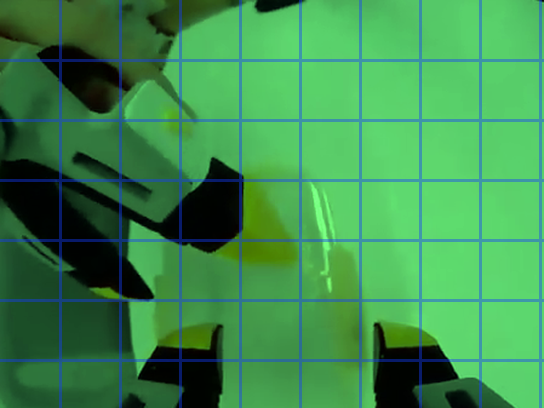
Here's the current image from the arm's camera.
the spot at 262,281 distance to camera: 21 centimetres
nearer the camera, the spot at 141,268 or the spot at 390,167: The spot at 390,167
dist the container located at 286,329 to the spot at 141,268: 17 centimetres
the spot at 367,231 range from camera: 20 centimetres
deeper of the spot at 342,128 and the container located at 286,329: The spot at 342,128
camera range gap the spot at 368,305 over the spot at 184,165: 11 centimetres
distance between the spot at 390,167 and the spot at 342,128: 6 centimetres
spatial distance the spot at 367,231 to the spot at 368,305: 6 centimetres
